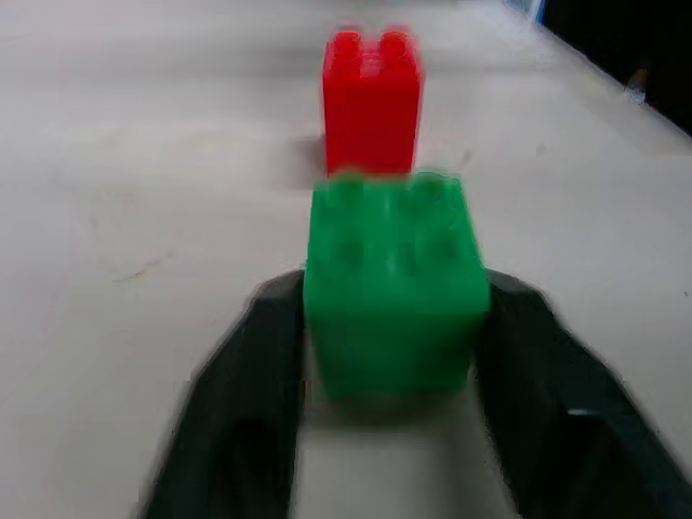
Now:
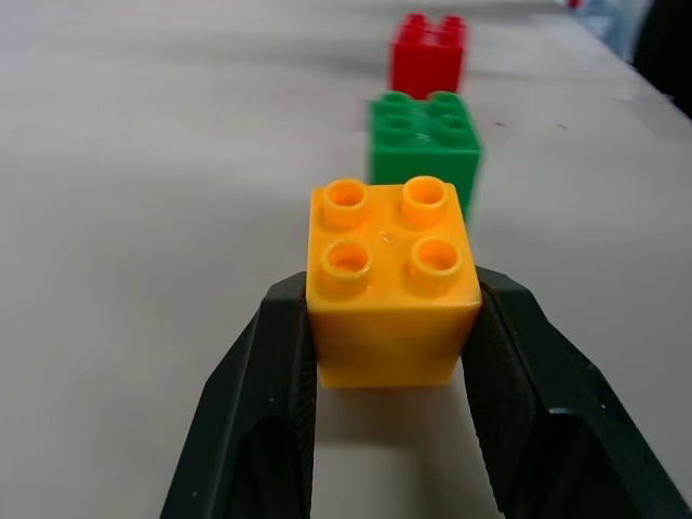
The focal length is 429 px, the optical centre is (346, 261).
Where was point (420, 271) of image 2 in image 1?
moved
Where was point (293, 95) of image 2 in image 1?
[160, 167]
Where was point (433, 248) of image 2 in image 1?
moved
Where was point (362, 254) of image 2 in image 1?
moved
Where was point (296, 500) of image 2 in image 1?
on the gripper
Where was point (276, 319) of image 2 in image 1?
on the gripper
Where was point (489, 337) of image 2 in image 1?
on the gripper
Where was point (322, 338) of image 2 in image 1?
on the gripper
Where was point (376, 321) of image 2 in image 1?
moved
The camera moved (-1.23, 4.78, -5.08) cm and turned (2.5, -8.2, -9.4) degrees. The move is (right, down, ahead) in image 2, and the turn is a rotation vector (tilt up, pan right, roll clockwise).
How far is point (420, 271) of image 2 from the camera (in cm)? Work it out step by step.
Match in image 1: it moved, so can't triangulate
Estimated depth ≈ 7.5 cm
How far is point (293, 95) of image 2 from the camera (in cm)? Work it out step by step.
Match in image 1: (160, 167)
Lens distortion: small
Corrected for the turn = (160, 167) rotated by (-2.5, 8.2, 9.4) degrees = (245, 168)
Parallax in y = 168 - 95 = 73 px
Pixels from centre = 168 - 261 = -93 px
Depth = (focal length · move down - pixels from centre · move ahead) / parallax = (429 · 4.78 - (-93) · (-5.08)) / 73 = (2050.62 - 472.44) / 73 = 1578.18 / 73 = 21.6 cm
